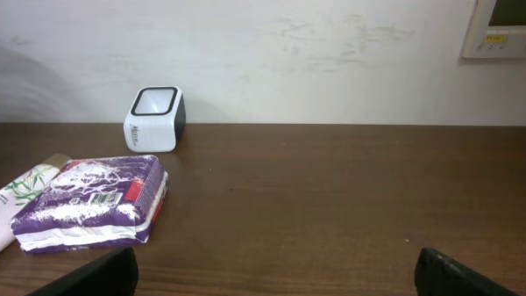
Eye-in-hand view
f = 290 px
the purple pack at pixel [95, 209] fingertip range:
0.279 metres
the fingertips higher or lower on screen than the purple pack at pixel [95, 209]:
lower
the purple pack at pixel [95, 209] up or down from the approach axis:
down
